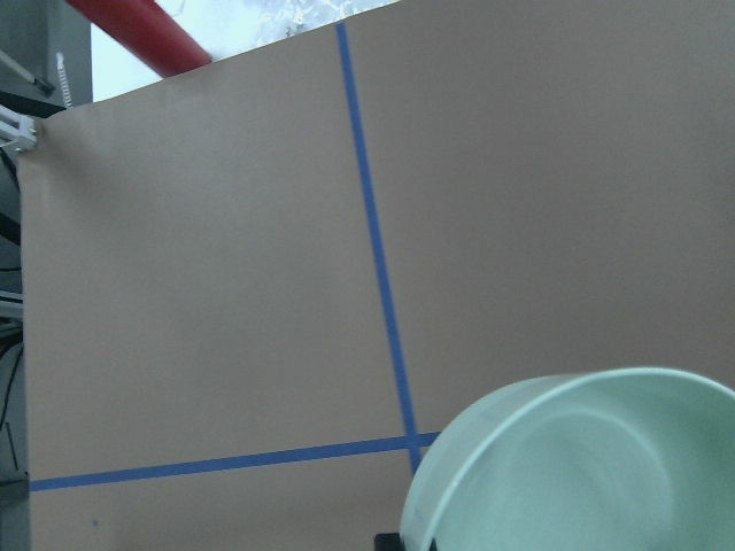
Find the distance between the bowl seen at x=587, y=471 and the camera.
Estimated at 0.206 m.

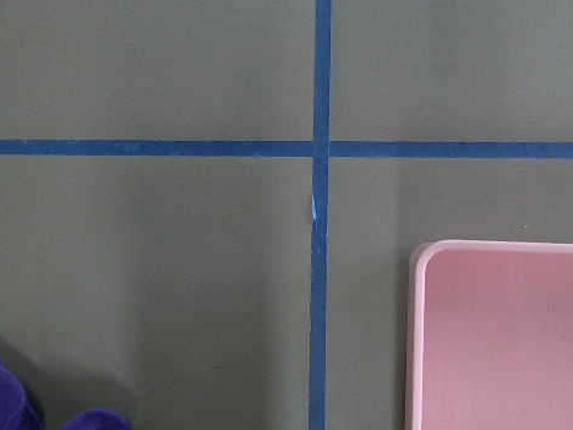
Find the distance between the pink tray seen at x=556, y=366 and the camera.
Estimated at 0.340 m.

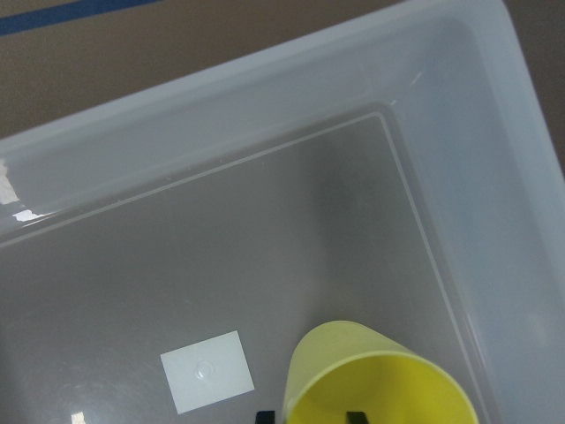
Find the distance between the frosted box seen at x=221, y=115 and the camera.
Estimated at 0.167 m.

